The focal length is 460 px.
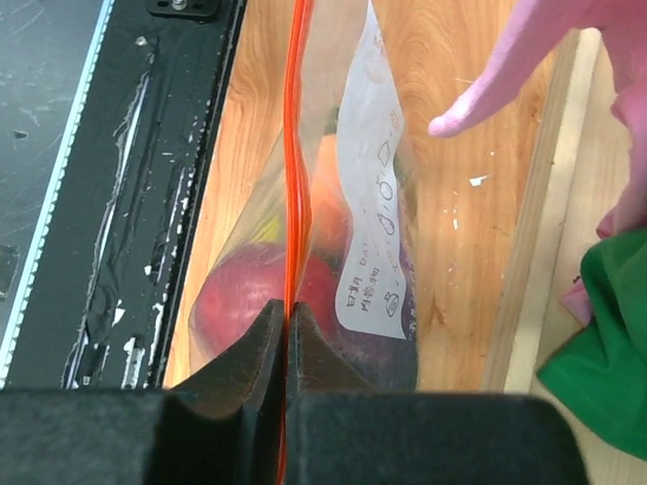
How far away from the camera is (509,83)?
171 millimetres

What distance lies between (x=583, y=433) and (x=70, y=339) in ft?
1.299

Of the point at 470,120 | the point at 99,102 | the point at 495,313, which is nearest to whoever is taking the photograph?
the point at 470,120

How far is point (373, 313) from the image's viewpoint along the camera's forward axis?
0.579 feet

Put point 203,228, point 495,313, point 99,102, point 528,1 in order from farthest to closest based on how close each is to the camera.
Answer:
point 99,102, point 203,228, point 495,313, point 528,1

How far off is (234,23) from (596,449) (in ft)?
1.523

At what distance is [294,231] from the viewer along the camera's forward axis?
13.8 cm

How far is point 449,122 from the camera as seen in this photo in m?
0.172

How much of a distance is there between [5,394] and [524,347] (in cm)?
31.2

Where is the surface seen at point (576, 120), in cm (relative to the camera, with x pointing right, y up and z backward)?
(18.3, 8.8, -33.8)

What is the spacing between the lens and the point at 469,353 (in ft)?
1.144

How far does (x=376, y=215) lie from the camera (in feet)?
0.595

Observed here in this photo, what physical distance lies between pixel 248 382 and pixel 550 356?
316 millimetres

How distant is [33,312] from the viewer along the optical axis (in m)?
0.368

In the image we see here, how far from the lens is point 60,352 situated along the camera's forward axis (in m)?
0.359

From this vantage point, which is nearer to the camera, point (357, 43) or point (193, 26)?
point (357, 43)

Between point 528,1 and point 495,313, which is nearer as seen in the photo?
point 528,1

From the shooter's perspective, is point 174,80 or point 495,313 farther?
point 174,80

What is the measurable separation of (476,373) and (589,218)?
0.499 feet

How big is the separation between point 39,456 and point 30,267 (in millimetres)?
418

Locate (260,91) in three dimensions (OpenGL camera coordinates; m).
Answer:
(-0.057, 0.136, -0.416)

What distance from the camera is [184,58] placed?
0.427 metres

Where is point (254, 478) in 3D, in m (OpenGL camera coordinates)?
(-0.009, -0.030, -0.058)
